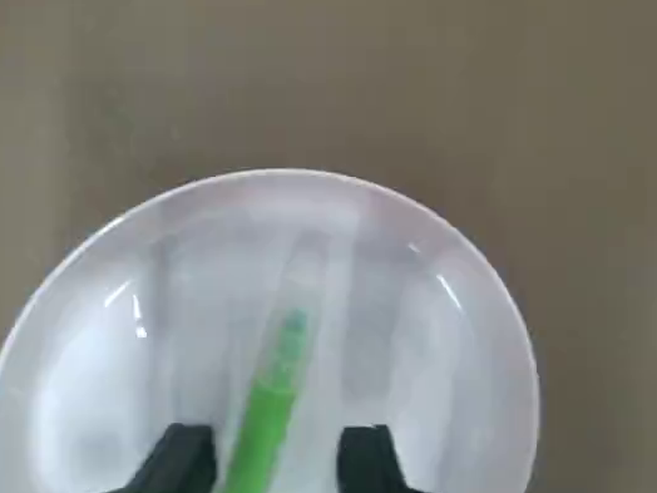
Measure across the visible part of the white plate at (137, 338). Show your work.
True size ≈ 17.6 cm
Edges: (19, 316), (537, 424)
Size in the image = √((537 - 19)² + (424 - 316)²) = 529 px
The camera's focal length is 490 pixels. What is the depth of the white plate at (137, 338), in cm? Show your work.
Distance = focal length · true size / size in the image = 490 · 17.6 / 529 = 16.3 cm
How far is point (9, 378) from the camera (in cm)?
14.5
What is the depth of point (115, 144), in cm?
15.3
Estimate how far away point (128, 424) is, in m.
0.165
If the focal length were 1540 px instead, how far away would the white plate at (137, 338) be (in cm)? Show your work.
Distance = focal length · true size / size in the image = 1540 · 17.6 / 529 = 51.2 cm
